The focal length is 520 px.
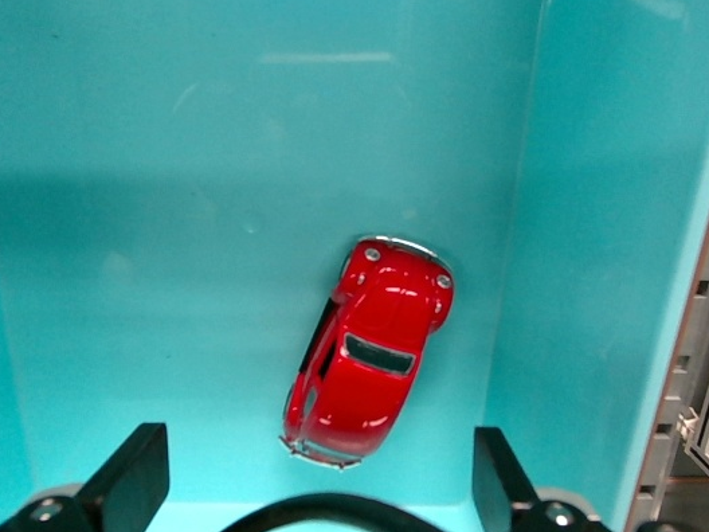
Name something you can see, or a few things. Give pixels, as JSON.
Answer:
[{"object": "red beetle toy", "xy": [372, 347]}]

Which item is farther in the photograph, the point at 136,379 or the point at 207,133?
the point at 136,379

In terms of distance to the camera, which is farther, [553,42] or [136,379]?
[136,379]

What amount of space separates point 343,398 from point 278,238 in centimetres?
7.4

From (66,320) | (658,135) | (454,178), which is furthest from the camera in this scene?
(66,320)

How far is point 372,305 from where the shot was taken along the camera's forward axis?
0.214 m

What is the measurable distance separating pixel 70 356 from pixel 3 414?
0.041 meters

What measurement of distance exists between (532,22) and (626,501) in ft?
0.591

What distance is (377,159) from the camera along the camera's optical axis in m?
0.218

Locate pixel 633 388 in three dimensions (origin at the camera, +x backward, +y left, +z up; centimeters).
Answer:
(-16.7, -9.0, -4.0)

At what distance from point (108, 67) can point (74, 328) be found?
0.120 m

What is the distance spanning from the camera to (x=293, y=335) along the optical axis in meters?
0.246

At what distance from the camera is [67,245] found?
0.753 ft

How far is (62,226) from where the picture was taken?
0.743 feet

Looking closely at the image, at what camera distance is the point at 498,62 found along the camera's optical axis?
0.677 feet

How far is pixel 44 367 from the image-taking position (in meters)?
0.251

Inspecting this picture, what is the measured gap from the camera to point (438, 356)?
25.3cm

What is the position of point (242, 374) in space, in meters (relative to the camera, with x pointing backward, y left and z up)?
(-0.252, 0.054, -0.052)
